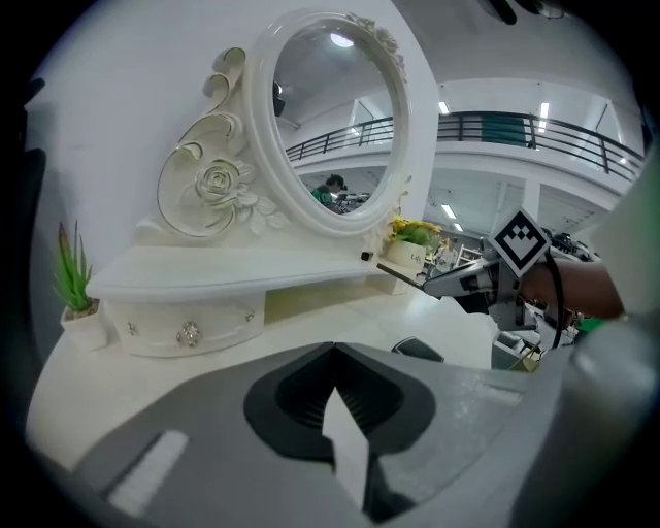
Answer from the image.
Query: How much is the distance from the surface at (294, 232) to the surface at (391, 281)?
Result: 12.6 inches.
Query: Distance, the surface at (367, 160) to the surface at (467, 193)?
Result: 94.9 inches.
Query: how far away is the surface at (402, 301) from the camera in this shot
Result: 16.8 inches.
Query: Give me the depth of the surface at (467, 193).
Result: 104.6 inches.
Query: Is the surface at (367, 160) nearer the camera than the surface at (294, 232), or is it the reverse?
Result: The surface at (294, 232).
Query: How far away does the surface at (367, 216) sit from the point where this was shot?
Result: 16.1 inches.
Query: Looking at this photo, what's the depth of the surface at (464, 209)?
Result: 126.9 inches.
